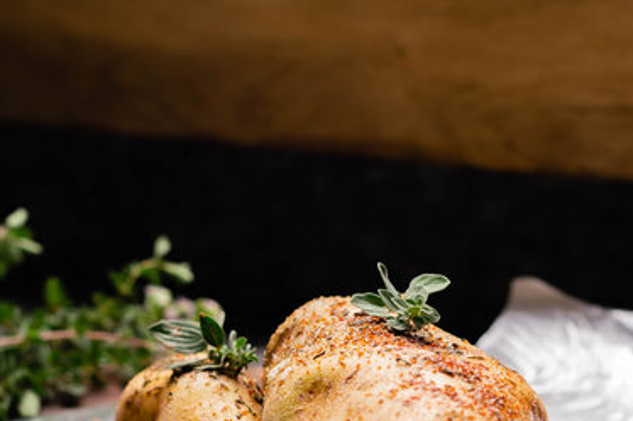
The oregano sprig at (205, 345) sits 47cm from the camera.
